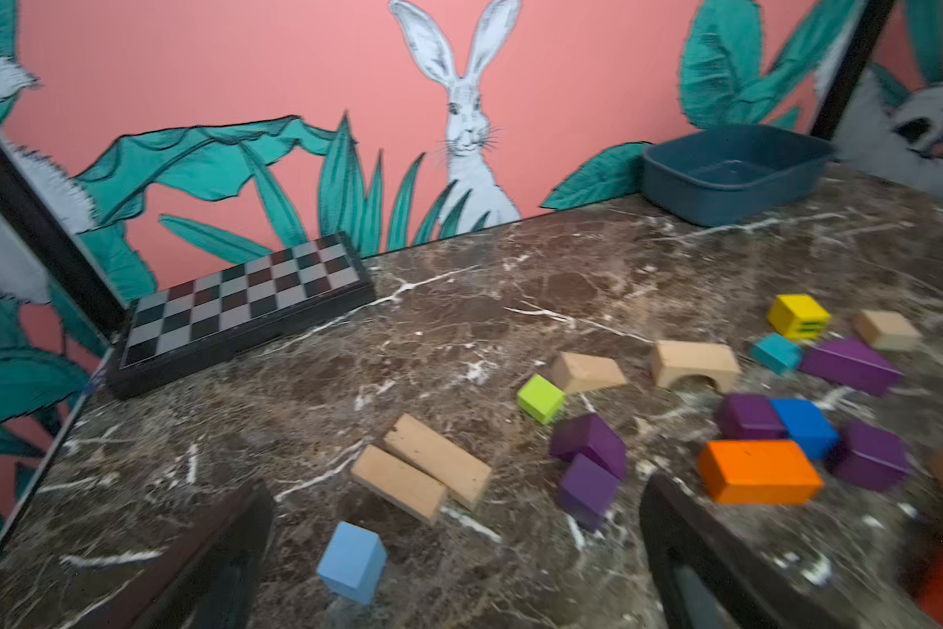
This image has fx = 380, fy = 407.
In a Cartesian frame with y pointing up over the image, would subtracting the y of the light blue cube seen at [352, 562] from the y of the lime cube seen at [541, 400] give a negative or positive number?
Positive
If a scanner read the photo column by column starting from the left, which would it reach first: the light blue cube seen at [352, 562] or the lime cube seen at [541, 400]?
The light blue cube
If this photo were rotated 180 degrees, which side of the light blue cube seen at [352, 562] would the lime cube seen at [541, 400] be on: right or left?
Left
